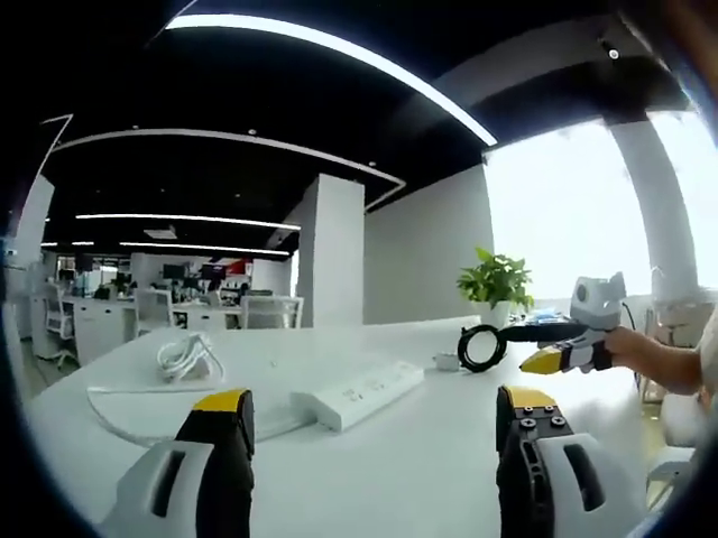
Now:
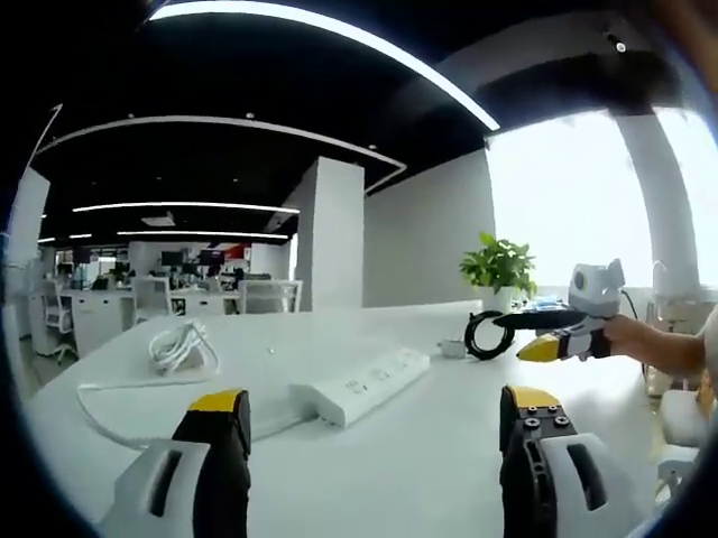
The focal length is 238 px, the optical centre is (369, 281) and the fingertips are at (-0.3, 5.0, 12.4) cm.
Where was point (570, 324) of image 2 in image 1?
[571, 337]
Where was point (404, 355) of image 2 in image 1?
[400, 368]
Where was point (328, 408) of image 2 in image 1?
[326, 414]
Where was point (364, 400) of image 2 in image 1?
[359, 408]
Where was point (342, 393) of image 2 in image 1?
[340, 401]
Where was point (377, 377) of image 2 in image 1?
[372, 387]
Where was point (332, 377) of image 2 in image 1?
[330, 387]
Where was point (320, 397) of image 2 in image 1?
[319, 404]
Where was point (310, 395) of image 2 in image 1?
[309, 401]
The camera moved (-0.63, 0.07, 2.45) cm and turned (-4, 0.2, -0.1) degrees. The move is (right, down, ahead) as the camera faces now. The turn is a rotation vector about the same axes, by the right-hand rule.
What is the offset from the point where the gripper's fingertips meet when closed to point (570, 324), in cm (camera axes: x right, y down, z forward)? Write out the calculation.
Match in image 1: (571, 337)
Lens distortion: too large to triangulate
Estimated depth ≈ 20.6 cm
Right of the camera ≈ 24.1 cm
Down from the camera ≈ 5.2 cm
Offset = (right, down, depth) − fingertips = (24.1, 5.2, 20.6) − (-0.3, 5.0, 12.4) = (24.4, 0.2, 8.2) cm
Between the fingers? no
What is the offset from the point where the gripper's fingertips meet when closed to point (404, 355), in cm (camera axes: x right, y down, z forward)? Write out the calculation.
Match in image 1: (400, 368)
Lens distortion: small
Without the rotation = (400, 368) rotated by (4, -0.2, 0.1) degrees = (398, 350)
Parallax in x = 398 − 404 = -6 px, too small to triangulate
Estimated depth ≈ 34.2 cm
Right of the camera ≈ 5.2 cm
Down from the camera ≈ 11.2 cm
Offset = (right, down, depth) − fingertips = (5.2, 11.2, 34.2) − (-0.3, 5.0, 12.4) = (5.5, 6.2, 21.8) cm
Between the fingers? no
